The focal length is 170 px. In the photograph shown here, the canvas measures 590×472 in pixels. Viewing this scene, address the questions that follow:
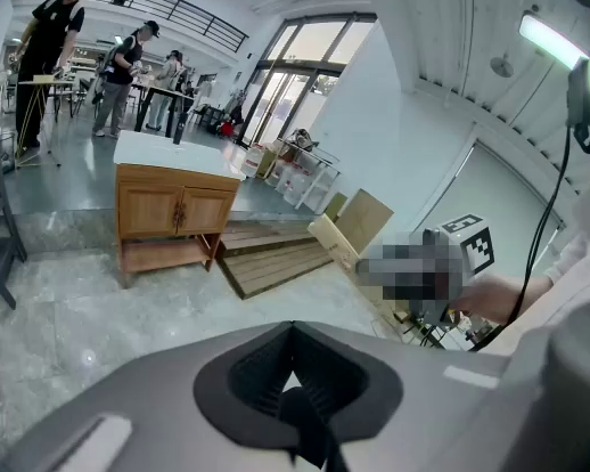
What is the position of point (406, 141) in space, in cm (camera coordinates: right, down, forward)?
(156.7, -133.5, 200.8)

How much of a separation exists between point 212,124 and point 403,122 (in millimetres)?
5154

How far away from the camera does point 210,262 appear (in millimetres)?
1149

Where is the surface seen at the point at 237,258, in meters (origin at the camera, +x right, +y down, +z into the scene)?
(-0.461, 0.178, 1.327)

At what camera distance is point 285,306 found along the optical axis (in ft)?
4.308

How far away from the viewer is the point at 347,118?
2.446 m

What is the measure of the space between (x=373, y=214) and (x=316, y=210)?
2.845 ft

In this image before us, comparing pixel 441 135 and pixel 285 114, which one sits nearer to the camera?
pixel 441 135

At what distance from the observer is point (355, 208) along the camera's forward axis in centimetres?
247.7

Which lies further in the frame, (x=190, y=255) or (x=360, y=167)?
(x=360, y=167)

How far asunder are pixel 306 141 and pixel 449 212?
2.193m

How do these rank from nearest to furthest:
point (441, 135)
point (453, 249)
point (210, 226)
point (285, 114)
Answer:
point (453, 249) → point (210, 226) → point (441, 135) → point (285, 114)

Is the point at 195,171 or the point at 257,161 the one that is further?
the point at 257,161

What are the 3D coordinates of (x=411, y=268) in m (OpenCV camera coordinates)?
(0.155, 0.043, 0.200)

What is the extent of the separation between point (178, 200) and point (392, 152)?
2.630 m

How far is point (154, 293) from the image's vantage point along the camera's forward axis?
2.755 feet

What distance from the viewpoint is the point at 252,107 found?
4228mm

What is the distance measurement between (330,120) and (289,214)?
6.339ft

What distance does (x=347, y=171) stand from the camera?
8.402 ft

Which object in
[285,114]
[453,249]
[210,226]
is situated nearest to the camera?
[453,249]

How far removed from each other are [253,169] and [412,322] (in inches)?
129.73

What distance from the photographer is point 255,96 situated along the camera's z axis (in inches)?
164.16

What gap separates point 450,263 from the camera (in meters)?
0.170
